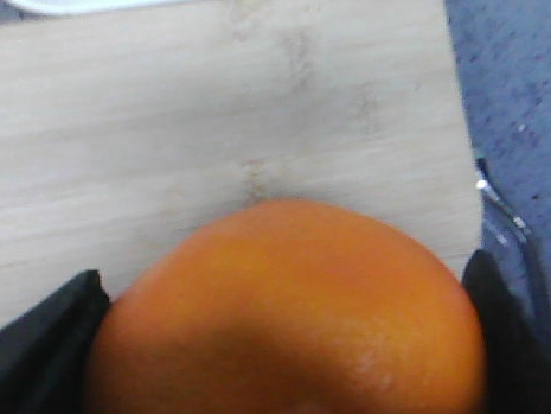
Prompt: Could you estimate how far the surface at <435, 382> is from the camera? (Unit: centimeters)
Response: 8.6 cm.

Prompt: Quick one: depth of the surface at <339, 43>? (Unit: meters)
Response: 0.186 m.

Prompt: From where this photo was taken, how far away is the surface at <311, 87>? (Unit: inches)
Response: 7.3 in.

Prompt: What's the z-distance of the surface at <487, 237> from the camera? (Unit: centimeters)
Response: 19.4 cm.

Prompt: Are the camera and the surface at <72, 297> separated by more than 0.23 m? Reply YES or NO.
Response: NO.

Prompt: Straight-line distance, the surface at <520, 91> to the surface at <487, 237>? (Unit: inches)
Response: 2.2 in.

